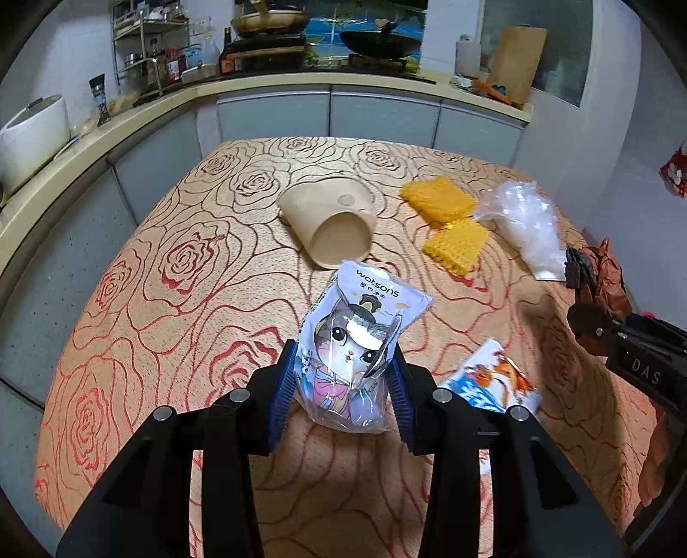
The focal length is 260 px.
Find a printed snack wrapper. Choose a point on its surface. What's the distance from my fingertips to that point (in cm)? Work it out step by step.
Where the fingertips would meet: pixel (341, 350), depth: about 13.1 cm
Printed snack wrapper: pixel (349, 332), depth: about 11.0 cm
Forward = object depth - fingertip depth = 11.0 - 13.1 = -2.1 cm
Right of the fingertips: about 0.4 cm
Down from the fingertips: about -1.3 cm
Distance = sqrt(forward^2 + right^2 + down^2) = sqrt((-2.1)^2 + 0.4^2 + (-1.3)^2) = 2.5 cm
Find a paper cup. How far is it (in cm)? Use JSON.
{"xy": [330, 213], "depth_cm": 18.7}
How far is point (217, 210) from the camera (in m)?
0.273
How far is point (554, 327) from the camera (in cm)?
18.7
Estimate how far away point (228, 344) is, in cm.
17.0
